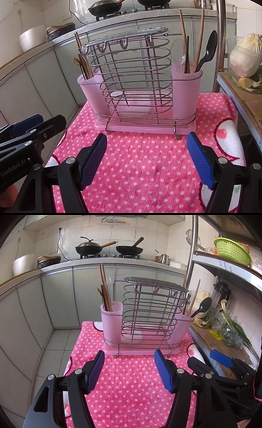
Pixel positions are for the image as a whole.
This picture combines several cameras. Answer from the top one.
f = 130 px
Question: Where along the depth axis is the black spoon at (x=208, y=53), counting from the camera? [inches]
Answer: approx. 6 inches

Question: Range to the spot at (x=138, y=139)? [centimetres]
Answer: approx. 33 centimetres

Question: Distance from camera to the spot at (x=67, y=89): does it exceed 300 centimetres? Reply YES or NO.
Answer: NO

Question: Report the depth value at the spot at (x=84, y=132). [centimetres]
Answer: approx. 38 centimetres

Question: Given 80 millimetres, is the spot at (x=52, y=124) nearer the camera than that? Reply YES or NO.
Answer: NO

